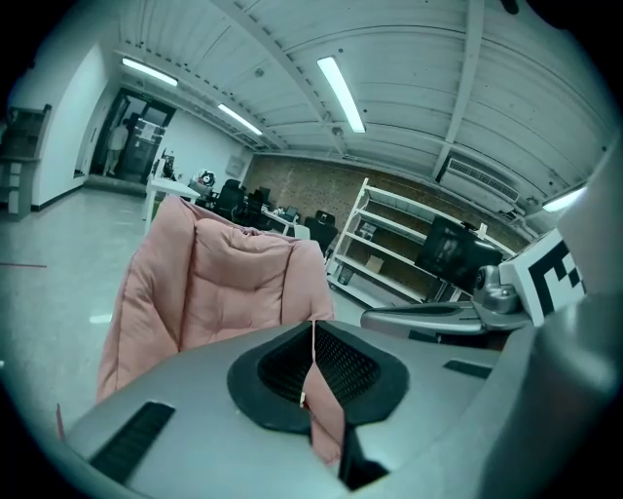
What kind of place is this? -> It is an indoor office or workshop space with desks, chairs and shelving.
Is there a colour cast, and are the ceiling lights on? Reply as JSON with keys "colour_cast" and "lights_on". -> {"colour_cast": "teal", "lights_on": true}
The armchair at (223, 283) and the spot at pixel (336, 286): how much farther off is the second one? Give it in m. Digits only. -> 2.24
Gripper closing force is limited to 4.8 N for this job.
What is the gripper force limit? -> The gripper closing force is limited to 4.8 N.
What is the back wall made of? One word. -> Brick
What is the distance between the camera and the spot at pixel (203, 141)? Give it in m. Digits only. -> 3.14
